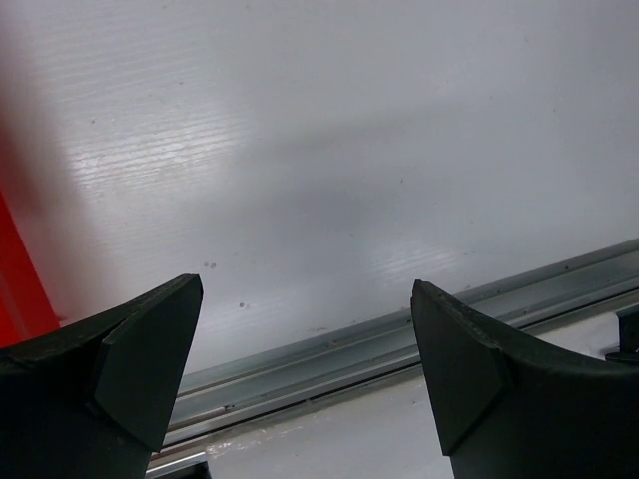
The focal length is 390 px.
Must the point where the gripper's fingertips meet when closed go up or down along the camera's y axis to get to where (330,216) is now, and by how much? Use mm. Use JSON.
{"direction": "up", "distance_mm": 38}

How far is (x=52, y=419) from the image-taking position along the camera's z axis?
0.069 m

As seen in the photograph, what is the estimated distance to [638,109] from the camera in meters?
0.341

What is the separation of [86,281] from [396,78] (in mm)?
274

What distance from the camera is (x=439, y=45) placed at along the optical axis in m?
0.297

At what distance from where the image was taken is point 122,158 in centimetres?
27.0

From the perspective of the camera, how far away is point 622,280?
384mm

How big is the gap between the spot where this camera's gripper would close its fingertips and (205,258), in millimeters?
167

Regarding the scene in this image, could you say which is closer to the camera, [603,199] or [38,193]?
[38,193]

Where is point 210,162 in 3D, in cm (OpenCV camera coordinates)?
(-7.9, -5.8, 28.2)

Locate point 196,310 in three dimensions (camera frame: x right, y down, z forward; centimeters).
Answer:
(-4.6, 2.5, 14.8)

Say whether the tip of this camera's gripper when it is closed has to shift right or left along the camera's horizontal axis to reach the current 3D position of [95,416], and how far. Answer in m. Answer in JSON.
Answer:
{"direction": "left", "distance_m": 0.042}

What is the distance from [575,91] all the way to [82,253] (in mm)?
411

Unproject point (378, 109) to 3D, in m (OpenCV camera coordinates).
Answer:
(0.045, -0.102, 0.298)

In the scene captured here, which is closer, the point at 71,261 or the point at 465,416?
the point at 465,416

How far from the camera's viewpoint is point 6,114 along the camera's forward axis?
0.251 m

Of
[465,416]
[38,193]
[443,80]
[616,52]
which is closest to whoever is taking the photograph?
[465,416]

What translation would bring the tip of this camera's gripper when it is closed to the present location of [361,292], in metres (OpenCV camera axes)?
(0.041, 0.025, 0.177)

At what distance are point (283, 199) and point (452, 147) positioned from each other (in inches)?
5.64

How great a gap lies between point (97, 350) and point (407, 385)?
1.024 feet

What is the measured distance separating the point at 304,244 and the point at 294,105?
105 mm

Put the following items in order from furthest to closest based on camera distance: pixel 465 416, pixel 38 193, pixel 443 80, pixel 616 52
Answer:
1. pixel 616 52
2. pixel 443 80
3. pixel 38 193
4. pixel 465 416

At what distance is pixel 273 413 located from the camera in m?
0.342

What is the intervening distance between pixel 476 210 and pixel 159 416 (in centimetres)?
29.3

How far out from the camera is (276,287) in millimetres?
311

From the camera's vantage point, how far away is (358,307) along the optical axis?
1.081ft

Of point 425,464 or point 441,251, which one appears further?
point 425,464
